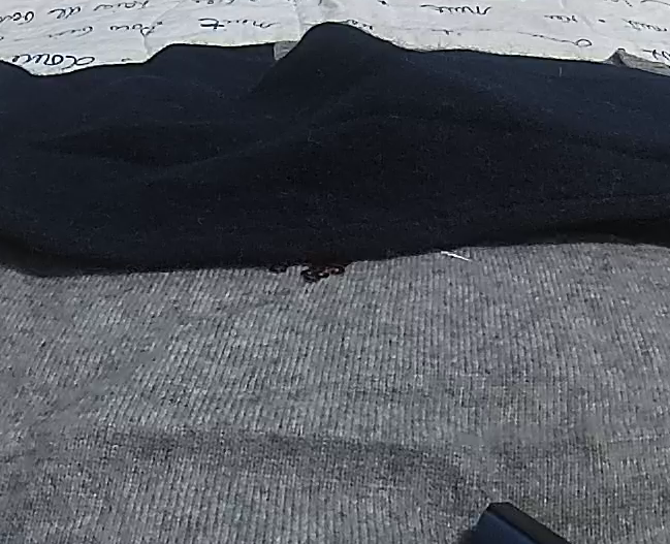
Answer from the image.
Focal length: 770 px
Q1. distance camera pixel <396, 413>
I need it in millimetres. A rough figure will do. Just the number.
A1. 166

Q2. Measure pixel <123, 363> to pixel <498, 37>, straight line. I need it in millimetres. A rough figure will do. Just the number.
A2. 324

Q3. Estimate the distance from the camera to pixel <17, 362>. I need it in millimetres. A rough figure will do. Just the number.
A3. 172

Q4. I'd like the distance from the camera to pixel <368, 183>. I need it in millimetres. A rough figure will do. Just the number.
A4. 232

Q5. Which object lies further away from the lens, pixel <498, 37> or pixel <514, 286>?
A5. pixel <498, 37>

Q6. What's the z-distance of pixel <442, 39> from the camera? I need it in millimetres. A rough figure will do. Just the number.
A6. 414

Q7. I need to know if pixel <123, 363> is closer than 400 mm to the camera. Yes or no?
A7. yes

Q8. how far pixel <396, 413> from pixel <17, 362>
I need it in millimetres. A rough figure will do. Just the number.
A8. 90

